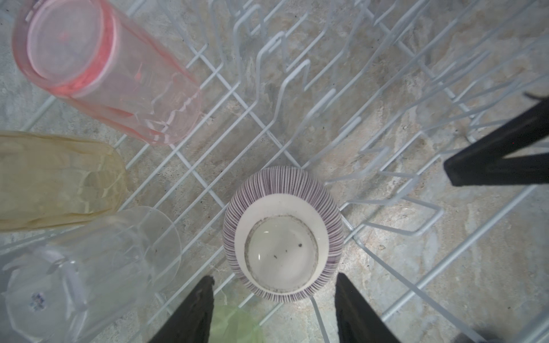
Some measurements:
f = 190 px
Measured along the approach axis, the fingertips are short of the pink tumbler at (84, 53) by 69 millimeters.
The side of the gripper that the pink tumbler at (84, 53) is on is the left.
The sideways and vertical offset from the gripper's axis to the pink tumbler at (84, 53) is 106 millimeters left and 97 millimeters up.
